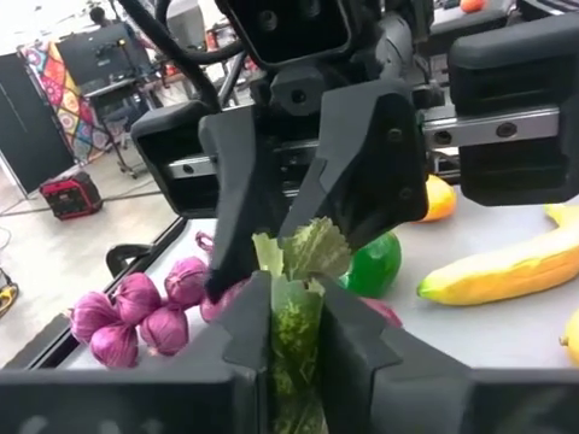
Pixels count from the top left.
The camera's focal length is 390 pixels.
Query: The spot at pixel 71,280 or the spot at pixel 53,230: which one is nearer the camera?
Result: Going with the spot at pixel 71,280.
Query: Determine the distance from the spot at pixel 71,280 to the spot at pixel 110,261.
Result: Around 2.21 meters, point to point.
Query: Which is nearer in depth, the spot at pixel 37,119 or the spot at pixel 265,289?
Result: The spot at pixel 265,289 is nearer the lens.
